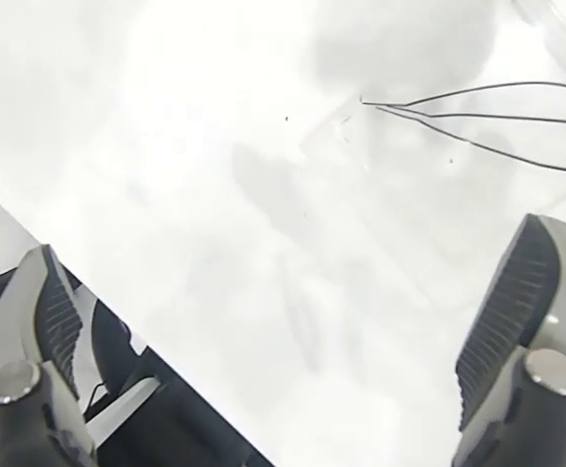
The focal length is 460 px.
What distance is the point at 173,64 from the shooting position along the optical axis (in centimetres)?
23.5

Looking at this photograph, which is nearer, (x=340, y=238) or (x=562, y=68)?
(x=562, y=68)

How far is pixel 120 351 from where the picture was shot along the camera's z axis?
2.745 feet

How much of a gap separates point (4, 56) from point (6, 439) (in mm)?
278

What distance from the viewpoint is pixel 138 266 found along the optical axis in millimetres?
299

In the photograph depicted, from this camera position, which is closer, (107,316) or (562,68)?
(562,68)

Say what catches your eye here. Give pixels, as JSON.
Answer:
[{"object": "clear tray", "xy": [417, 193]}]

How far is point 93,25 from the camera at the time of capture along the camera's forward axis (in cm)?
24.3

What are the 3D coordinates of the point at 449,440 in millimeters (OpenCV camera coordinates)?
(93, 116, 259)

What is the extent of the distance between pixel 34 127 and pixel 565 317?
306 mm

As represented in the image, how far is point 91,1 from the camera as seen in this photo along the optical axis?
238mm

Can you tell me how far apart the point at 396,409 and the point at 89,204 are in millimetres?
231

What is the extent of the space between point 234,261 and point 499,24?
6.99 inches

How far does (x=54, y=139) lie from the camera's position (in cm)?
28.4

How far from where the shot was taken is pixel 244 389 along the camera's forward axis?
0.995ft

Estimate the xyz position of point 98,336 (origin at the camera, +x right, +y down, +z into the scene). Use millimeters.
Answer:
(-355, 195, 863)

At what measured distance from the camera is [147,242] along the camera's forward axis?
28.9 centimetres

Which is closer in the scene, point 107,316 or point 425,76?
point 425,76
